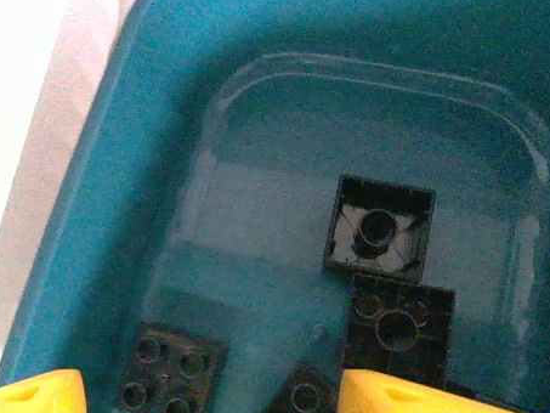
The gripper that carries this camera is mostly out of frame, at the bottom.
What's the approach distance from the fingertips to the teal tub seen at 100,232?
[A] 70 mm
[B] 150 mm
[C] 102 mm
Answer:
[A] 70 mm
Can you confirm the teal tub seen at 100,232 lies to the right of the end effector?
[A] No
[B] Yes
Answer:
[A] No
